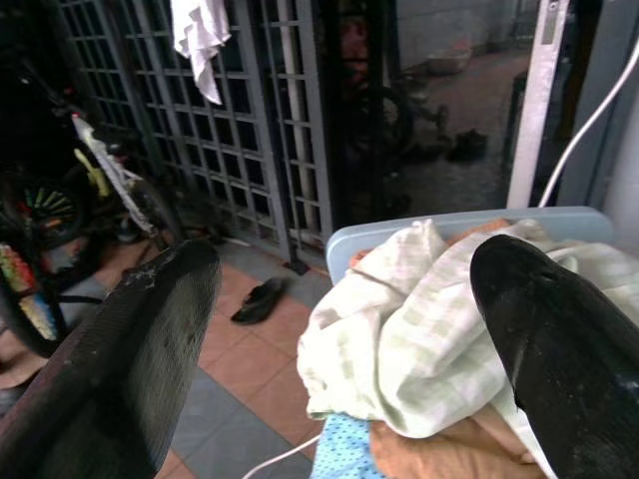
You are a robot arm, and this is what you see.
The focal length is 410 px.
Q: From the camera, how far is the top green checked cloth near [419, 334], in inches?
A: 11.6
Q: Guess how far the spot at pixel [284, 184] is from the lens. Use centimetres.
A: 137.8
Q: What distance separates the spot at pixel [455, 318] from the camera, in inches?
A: 11.2
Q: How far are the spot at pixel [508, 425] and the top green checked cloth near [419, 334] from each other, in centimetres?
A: 9.3
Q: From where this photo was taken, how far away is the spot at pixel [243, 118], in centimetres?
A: 134.4
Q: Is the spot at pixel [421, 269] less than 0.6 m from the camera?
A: Yes.
